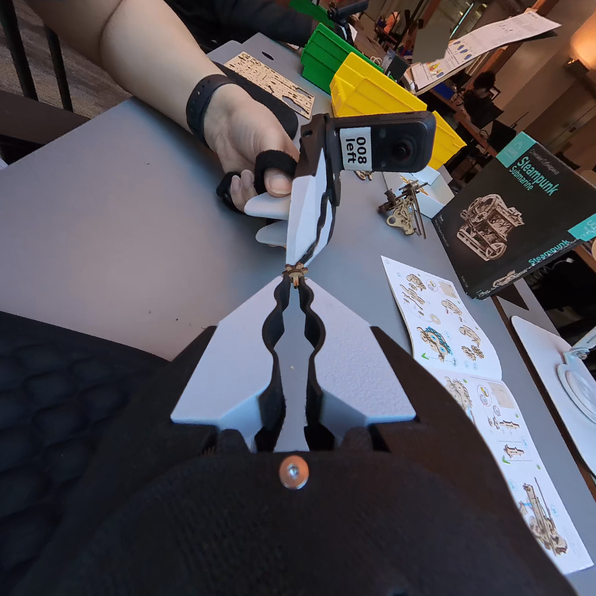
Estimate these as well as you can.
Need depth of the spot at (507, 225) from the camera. That's 35.4 cm.
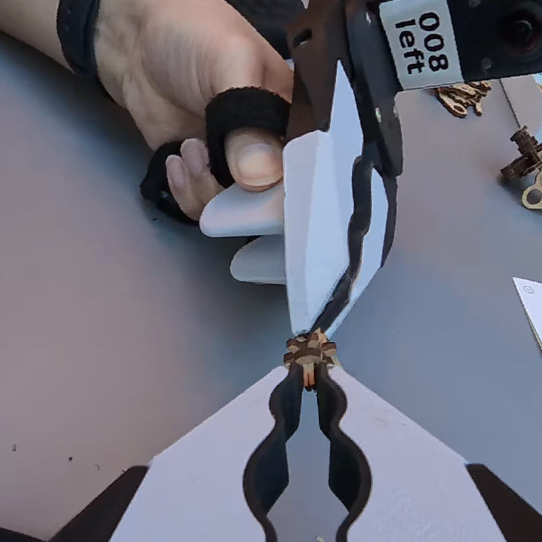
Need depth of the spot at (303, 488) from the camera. That's 18.2 cm.
